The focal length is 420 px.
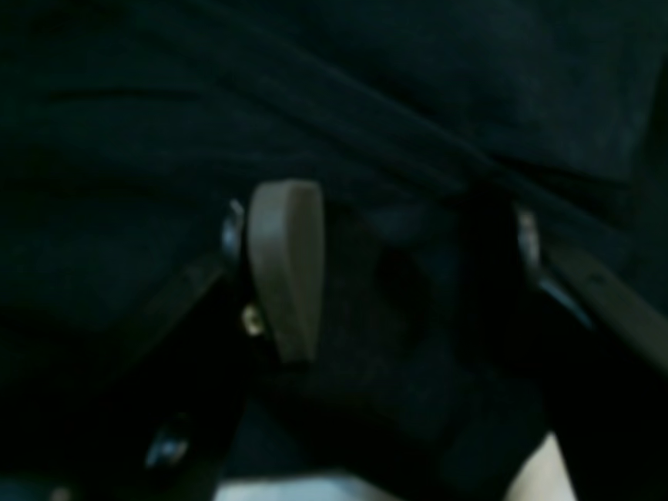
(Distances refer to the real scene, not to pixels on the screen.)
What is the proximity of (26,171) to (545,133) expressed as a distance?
135 millimetres

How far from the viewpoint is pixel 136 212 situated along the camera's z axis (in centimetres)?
12.0

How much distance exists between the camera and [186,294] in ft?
0.26

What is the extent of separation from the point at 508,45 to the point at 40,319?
0.460 ft

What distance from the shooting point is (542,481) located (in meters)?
0.10

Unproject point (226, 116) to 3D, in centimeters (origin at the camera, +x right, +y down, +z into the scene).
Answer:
(-2.8, -3.6, 11.6)

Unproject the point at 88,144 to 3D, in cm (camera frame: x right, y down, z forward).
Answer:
(-6.2, -2.7, 11.8)

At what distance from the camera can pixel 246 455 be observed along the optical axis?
0.12 metres

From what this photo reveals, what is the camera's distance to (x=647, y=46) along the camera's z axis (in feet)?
0.34

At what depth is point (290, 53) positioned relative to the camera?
0.367 feet

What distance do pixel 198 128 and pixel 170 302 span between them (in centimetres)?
5.7

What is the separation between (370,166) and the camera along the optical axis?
111mm

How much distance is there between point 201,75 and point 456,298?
0.291ft

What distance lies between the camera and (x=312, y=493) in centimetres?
11.3

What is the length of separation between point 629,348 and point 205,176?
0.338 feet

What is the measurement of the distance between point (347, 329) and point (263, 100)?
6.4 cm

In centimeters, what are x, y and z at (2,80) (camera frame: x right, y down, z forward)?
(-8.5, -4.4, 12.2)

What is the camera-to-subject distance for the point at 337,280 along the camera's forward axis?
4.35 inches
